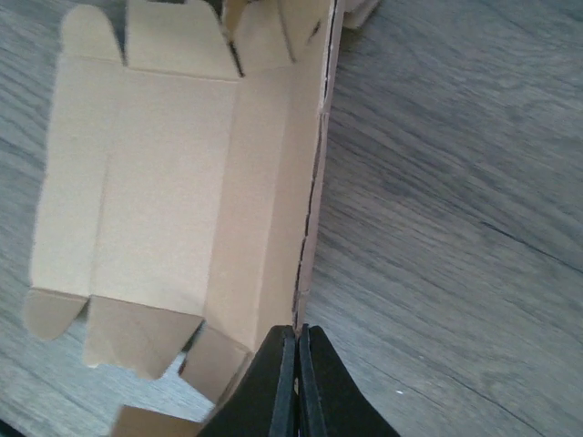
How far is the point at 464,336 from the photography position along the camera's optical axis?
23.9 centimetres

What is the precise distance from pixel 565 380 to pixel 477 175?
14.6 centimetres

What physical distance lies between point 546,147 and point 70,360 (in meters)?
0.375

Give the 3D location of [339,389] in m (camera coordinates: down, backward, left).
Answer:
(0.029, -0.060, -0.008)

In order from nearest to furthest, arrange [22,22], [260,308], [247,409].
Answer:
[247,409]
[260,308]
[22,22]

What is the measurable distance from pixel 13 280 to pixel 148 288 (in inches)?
4.45

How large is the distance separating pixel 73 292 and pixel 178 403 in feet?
0.367

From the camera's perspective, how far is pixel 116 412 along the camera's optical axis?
0.259 m

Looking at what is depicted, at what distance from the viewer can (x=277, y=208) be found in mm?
227

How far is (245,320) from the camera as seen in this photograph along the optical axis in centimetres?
23.8

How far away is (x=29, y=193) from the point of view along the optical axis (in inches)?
10.84

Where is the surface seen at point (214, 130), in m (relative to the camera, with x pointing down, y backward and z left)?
(-0.063, -0.256, 0.054)

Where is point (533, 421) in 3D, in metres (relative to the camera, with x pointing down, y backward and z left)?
(0.134, -0.232, -0.160)

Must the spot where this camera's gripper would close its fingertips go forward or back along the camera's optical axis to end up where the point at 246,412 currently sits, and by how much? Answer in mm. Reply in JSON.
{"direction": "back", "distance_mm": 41}

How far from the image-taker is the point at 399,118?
0.252 meters

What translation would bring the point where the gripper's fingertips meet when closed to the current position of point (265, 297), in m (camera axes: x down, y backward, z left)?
(0.015, -0.130, 0.017)

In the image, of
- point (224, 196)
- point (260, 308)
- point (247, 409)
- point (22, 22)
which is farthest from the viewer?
point (22, 22)

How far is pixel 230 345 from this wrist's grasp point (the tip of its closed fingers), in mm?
159

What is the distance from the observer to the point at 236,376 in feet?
0.746

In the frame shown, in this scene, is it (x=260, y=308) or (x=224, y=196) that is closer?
(x=260, y=308)

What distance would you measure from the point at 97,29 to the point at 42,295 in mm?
198

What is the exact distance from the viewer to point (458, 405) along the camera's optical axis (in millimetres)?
237

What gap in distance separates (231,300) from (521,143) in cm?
22.8

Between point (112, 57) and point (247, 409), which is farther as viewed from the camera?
point (112, 57)

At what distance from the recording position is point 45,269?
262 millimetres

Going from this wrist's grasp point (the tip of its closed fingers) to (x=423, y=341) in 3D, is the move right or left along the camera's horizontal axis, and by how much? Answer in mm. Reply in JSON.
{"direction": "right", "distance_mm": 89}
